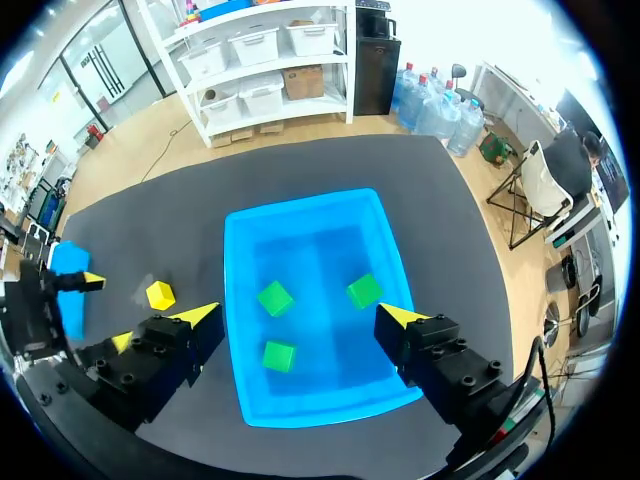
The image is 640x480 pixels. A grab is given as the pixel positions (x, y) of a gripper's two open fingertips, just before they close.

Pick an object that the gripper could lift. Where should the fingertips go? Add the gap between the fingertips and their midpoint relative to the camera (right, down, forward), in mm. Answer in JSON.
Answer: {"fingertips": [[150, 307], [180, 286]], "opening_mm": 72, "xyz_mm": [-215, 96, 254]}

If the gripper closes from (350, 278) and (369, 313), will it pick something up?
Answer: Yes

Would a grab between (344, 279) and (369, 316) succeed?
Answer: Yes

